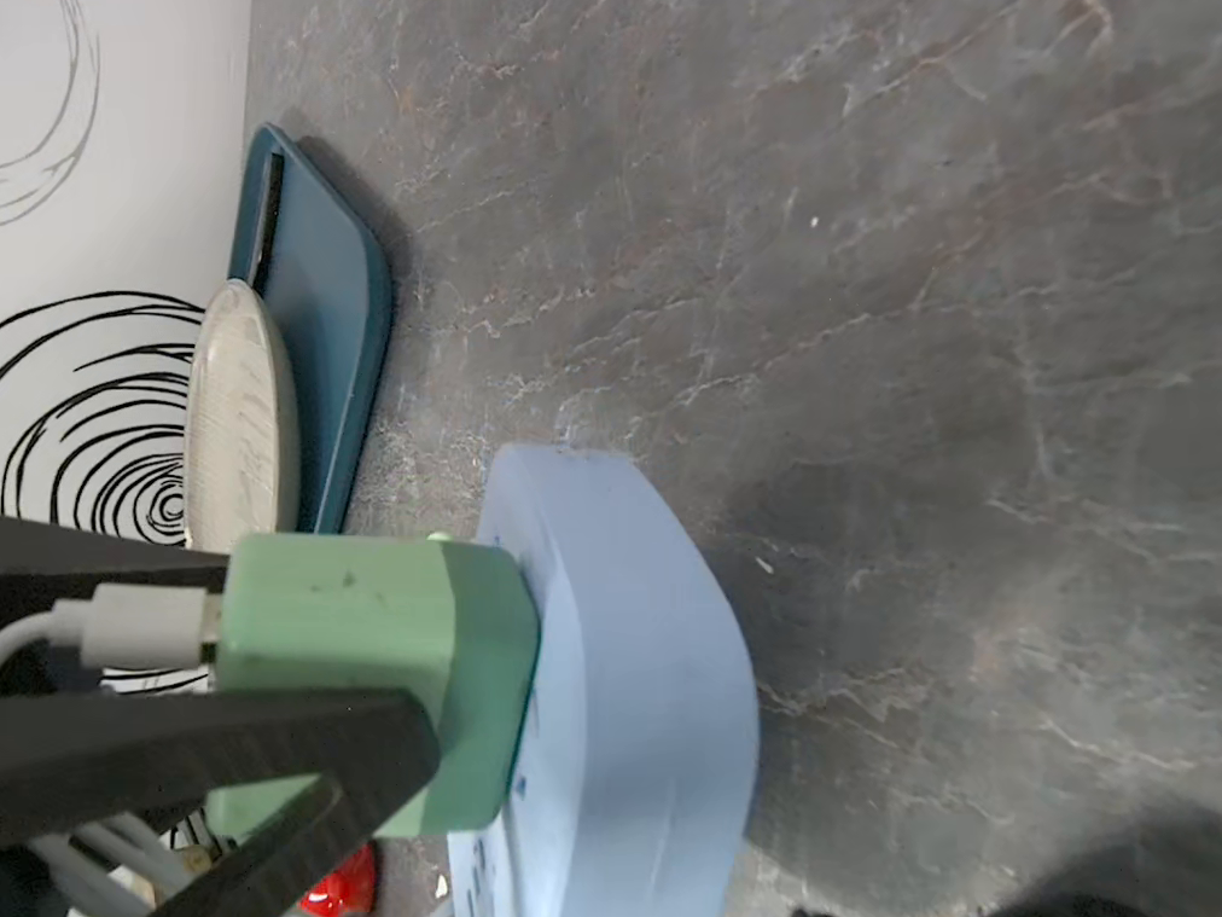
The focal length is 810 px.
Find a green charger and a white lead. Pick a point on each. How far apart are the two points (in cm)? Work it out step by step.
Green charger: pixel (366, 626), depth ≈ 11.5 cm
White lead: pixel (128, 620), depth ≈ 11.7 cm
Gap across the image ≈ 3.5 cm
Depth gap = 11.7 − 11.5 = 0.2 cm
Straight-line distance = √(gap across the image² + depth gap²) = √(3.5² + 0.2²) = 3.5 cm
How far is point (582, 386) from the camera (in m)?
0.243
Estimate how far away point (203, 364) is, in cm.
50.6
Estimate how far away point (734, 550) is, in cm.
19.4
